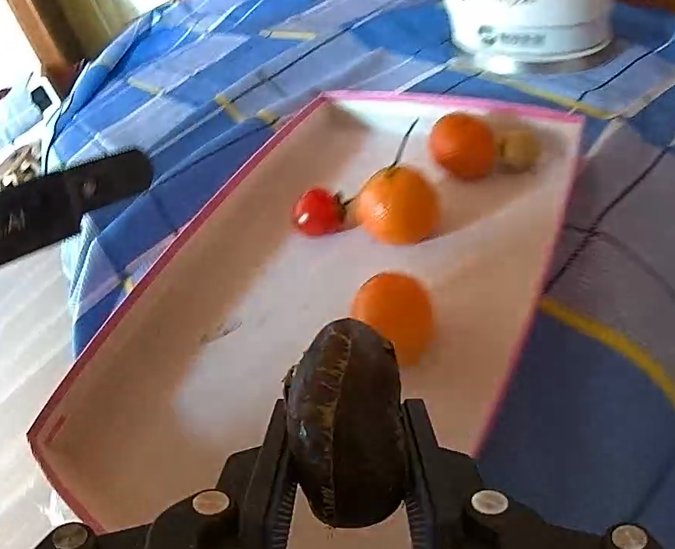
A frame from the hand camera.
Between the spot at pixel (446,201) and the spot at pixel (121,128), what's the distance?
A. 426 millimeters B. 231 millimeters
A.
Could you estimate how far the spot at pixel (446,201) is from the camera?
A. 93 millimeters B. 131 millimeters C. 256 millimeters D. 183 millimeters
C.
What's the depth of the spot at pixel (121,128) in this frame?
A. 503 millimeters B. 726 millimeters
A.
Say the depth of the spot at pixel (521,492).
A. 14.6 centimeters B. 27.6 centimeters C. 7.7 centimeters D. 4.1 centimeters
A.
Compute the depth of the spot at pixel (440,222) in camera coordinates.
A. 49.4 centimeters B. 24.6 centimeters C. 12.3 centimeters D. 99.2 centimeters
B.
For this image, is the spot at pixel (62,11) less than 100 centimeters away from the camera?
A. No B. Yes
A.
